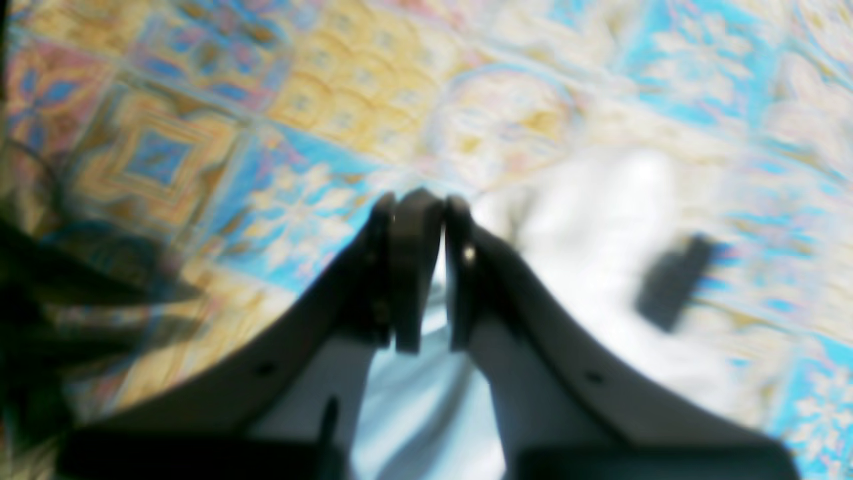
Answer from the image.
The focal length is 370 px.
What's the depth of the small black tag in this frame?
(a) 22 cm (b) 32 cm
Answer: a
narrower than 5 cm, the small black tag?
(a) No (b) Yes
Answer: b
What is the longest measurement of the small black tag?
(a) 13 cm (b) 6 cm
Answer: b
